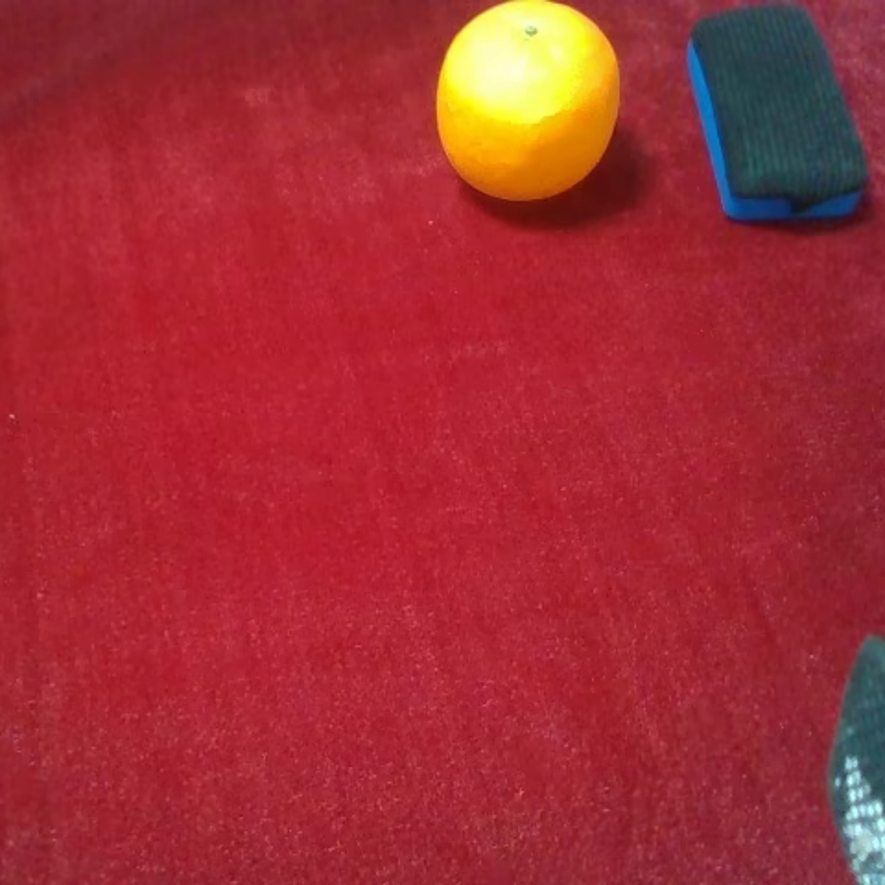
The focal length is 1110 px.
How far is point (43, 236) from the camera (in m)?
0.493
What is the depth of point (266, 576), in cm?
40.0
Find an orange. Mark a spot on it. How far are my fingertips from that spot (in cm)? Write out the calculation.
Where the fingertips would meet: pixel (375, 722), depth: about 12.4 cm
Orange: pixel (528, 91), depth: about 43.5 cm
Ahead = object depth - fingertip depth = 43.5 - 12.4 = 31.1 cm
Right of the fingertips: about 6.8 cm
Down from the fingertips: about -16.9 cm
Straight-line distance = sqrt(ahead^2 + right^2 + down^2) = sqrt(31.1^2 + 6.8^2 + (-16.9)^2) = 36.0 cm
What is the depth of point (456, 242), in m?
0.478
